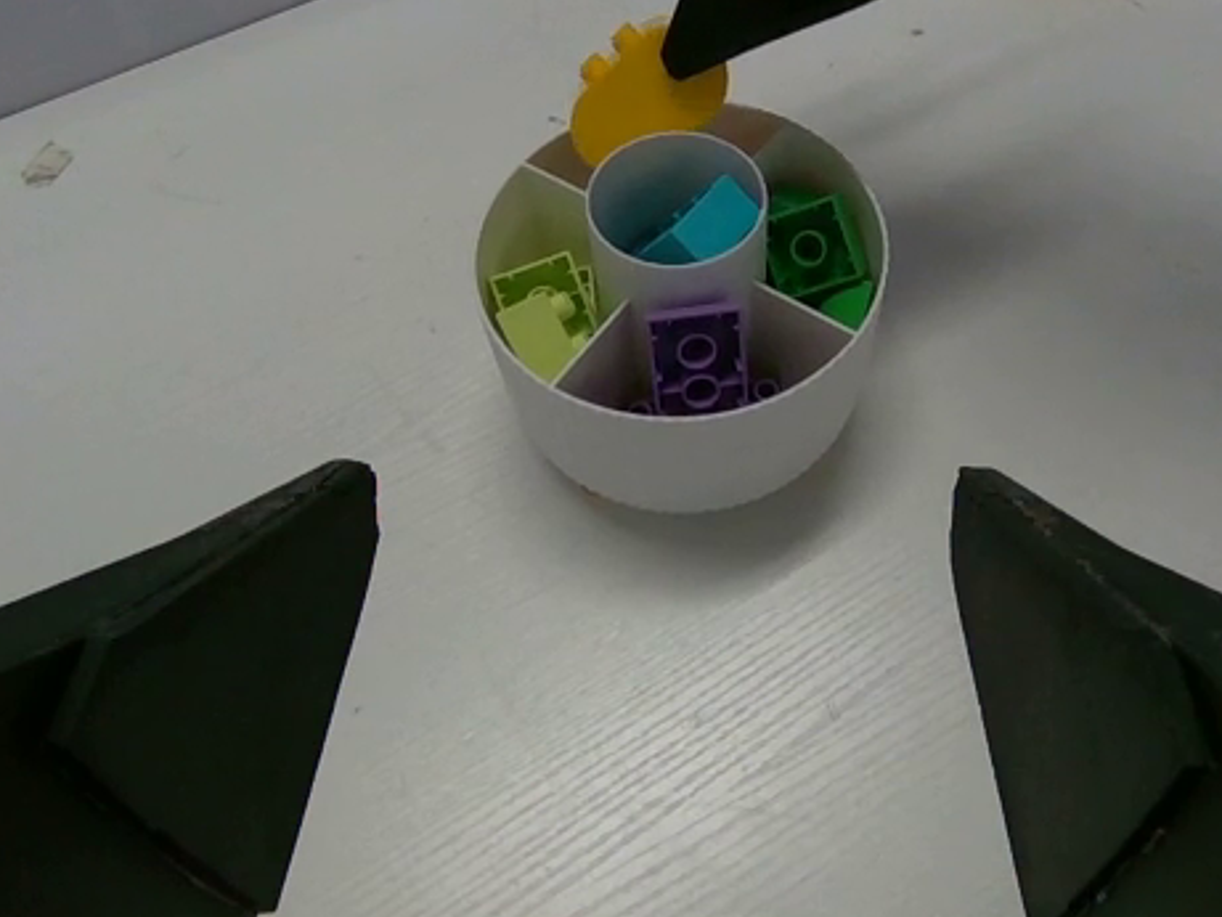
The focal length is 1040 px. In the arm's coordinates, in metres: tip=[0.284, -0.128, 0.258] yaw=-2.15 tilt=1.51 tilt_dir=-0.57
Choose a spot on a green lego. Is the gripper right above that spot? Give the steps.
Green lego: pixel (817, 258)
Where the gripper would land: (700, 849)
Error right in the picture: about 0.045 m
Error up in the picture: about 0.194 m
Picture right, in the arm's axes = (cos(yaw), sin(yaw)) = (cos(-2.15), sin(-2.15)) = (-0.547, -0.837)
Picture up, in the arm's axes = (-sin(yaw), cos(yaw)) = (0.837, -0.547)
Move = error right * picture right + error up * picture up = 0.045 * (-0.547, -0.837) + 0.194 * (0.837, -0.547) = (0.138, -0.144) m
Target = tip + move = (0.284, -0.128) + (0.138, -0.144) = (0.422, -0.272) m
Length of the move = sqrt(0.138^2 + (-0.144)^2) = 0.199 m
Lined up (within 0.02 m)? 0.199 >= 0.02, so no
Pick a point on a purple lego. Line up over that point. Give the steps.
Purple lego: pixel (695, 343)
Where the gripper would land: (700, 849)
Error right in the picture: about 0.000 m
Error up in the picture: about 0.140 m
Picture right, in the arm's axes = (cos(yaw), sin(yaw)) = (cos(-2.15), sin(-2.15)) = (-0.547, -0.837)
Picture up, in the arm's axes = (-sin(yaw), cos(yaw)) = (0.837, -0.547)
Move = error right * picture right + error up * picture up = 0.000 * (-0.547, -0.837) + 0.140 * (0.837, -0.547) = (0.117, -0.077) m
Target = tip + move = (0.284, -0.128) + (0.117, -0.077) = (0.401, -0.205) m
Length of the move = sqrt(0.117^2 + (-0.077)^2) = 0.140 m
Lined up before the move (within 0.02 m)? 0.140 >= 0.02, so no
